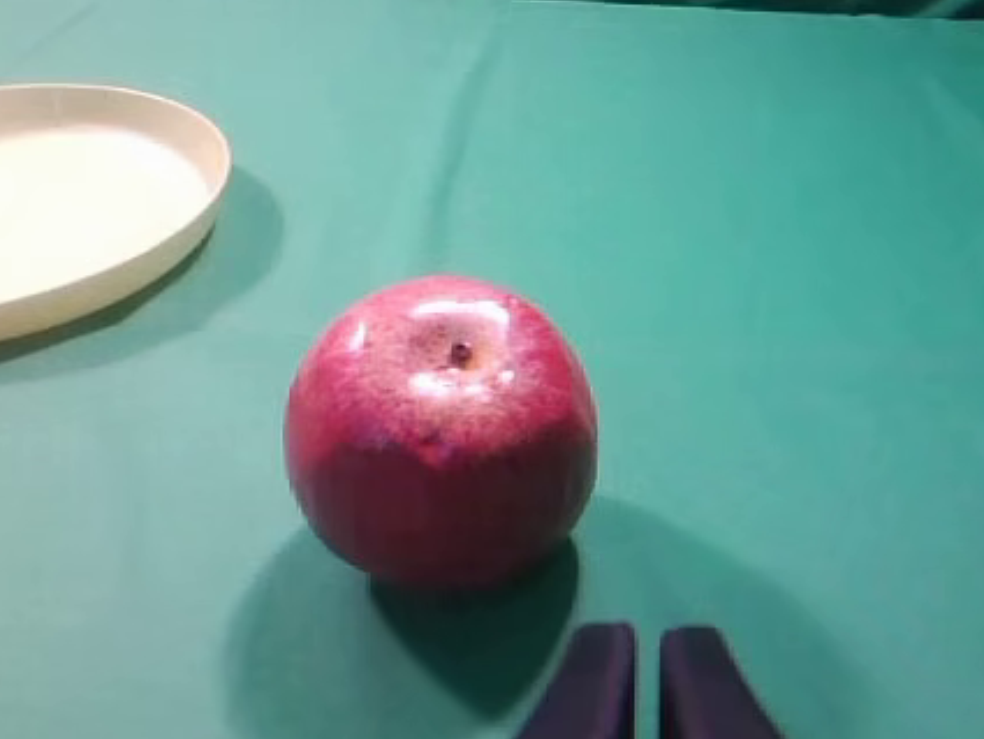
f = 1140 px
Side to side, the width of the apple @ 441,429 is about 76 mm.
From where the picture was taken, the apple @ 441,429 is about 264 mm away.
